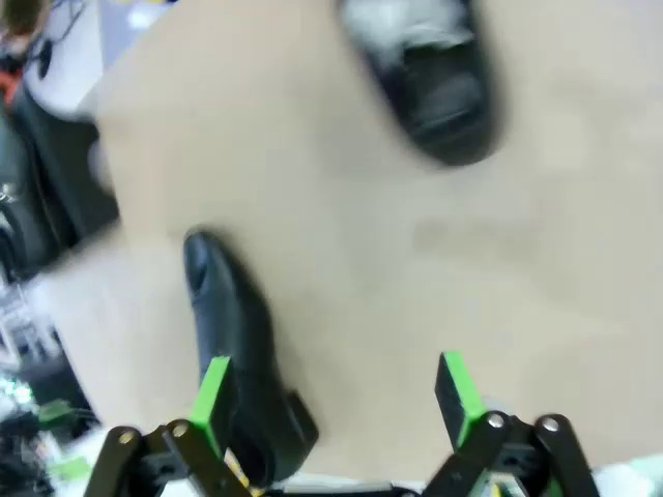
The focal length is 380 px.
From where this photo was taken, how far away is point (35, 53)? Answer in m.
2.19
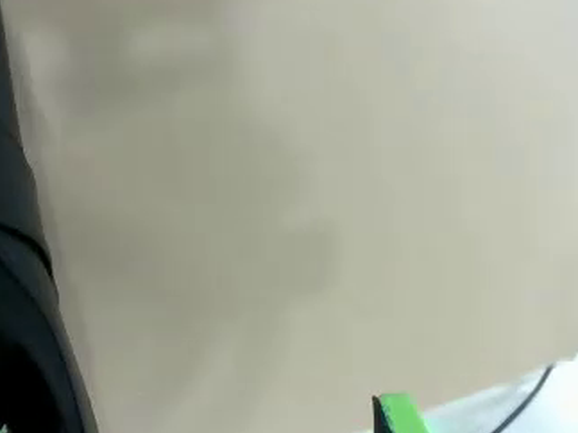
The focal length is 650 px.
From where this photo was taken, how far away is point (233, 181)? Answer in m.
0.23
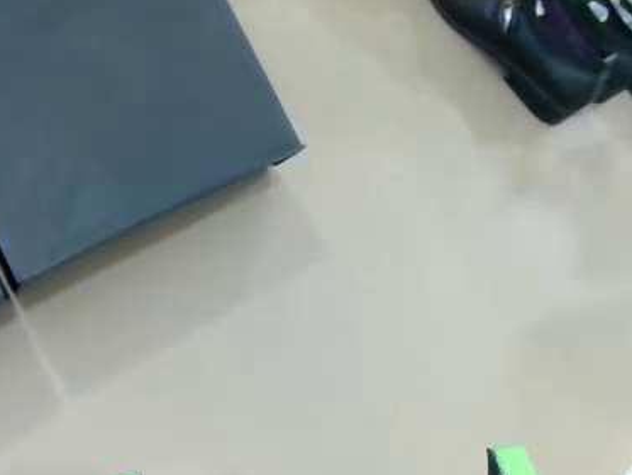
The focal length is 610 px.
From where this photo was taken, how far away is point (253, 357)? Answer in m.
0.42
